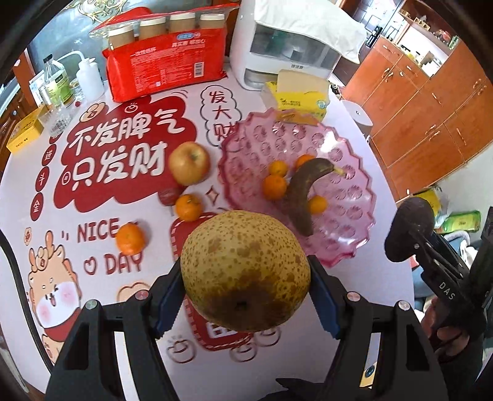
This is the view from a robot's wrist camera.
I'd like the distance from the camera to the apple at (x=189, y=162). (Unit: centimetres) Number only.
25.4
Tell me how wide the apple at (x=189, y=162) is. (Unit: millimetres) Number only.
61
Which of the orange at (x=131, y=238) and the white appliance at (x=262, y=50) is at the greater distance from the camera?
white appliance
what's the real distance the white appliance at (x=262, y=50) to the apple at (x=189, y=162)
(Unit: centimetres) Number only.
30.0
